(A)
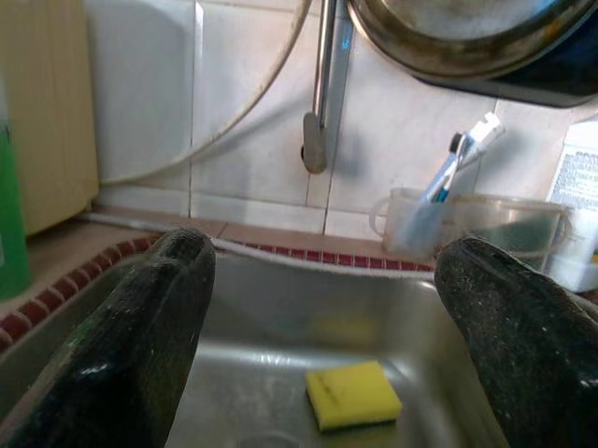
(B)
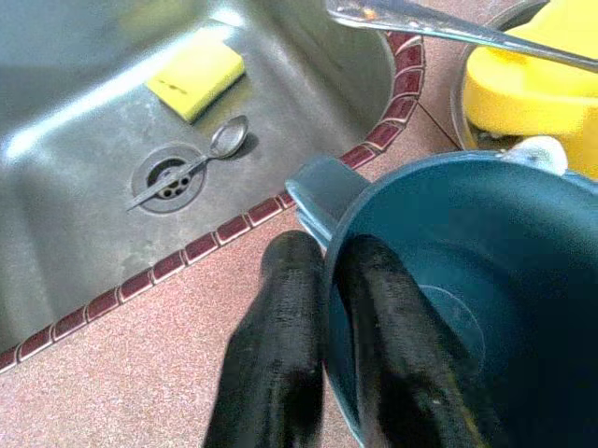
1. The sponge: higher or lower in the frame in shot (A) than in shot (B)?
Lower.
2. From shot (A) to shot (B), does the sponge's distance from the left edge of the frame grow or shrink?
Shrink.
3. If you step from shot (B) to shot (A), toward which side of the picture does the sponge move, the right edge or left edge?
Right edge.
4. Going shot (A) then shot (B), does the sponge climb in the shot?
Yes.
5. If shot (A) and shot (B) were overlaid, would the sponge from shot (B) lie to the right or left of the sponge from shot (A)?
Left.
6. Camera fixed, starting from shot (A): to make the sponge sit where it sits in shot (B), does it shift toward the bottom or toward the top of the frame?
Toward the top.
